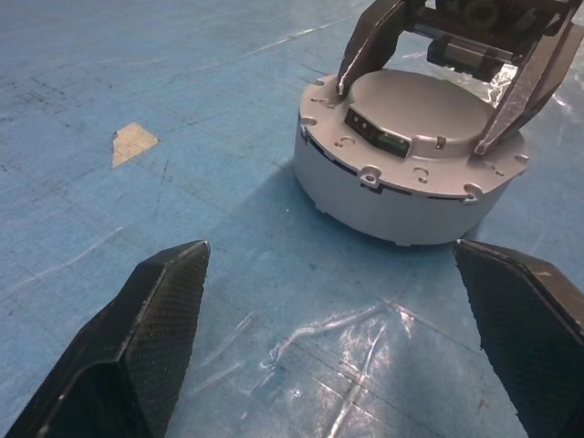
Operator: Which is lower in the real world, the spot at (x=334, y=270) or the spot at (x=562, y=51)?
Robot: the spot at (x=334, y=270)
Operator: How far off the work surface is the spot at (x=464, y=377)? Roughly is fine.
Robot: roughly 0.00m
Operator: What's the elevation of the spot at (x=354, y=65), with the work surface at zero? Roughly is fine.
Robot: roughly 0.05m
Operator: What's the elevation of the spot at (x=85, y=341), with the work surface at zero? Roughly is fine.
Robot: roughly 0.05m
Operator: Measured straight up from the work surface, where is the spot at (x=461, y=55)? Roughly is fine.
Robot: roughly 0.05m
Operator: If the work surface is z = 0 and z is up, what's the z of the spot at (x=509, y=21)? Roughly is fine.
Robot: roughly 0.07m
